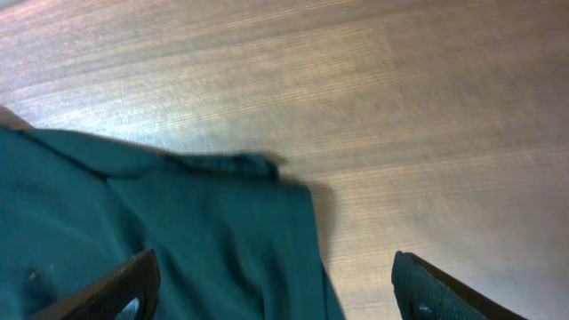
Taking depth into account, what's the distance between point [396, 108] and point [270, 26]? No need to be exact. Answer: 0.13 m
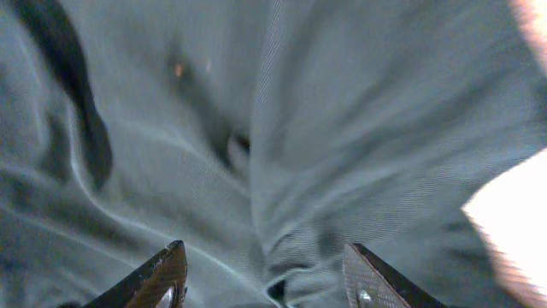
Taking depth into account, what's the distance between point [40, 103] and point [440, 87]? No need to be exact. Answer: 0.25 m
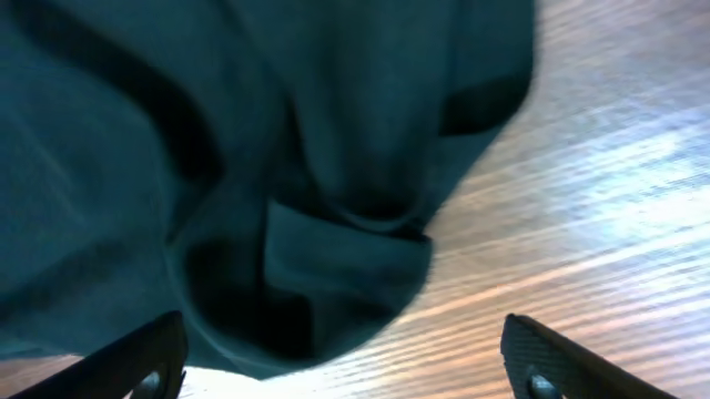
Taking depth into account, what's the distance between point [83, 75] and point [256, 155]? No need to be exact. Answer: 0.07 m
